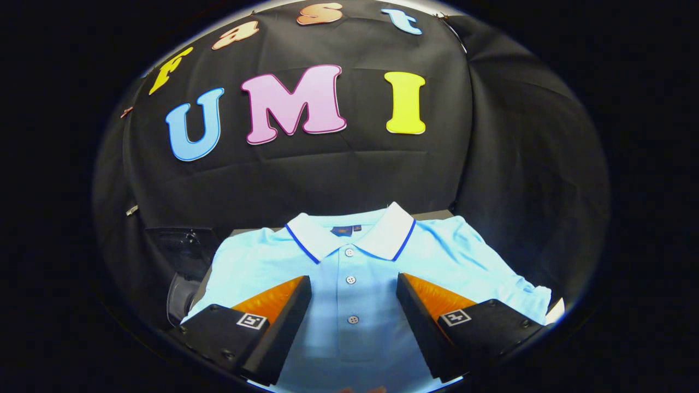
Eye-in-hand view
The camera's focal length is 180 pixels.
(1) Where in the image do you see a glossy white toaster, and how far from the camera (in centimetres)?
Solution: I'd need a view that shows the glossy white toaster, and this one doesn't.
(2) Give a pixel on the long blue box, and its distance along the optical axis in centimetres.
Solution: I can't see the long blue box here.
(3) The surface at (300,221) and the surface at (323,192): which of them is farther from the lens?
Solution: Seen from the camera, of the surface at (300,221) and the surface at (323,192) the further one is the surface at (323,192).
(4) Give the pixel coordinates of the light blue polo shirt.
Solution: (360,262)
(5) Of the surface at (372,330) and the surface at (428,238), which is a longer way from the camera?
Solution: Out of the surface at (372,330) and the surface at (428,238), the one further from the camera is the surface at (428,238).
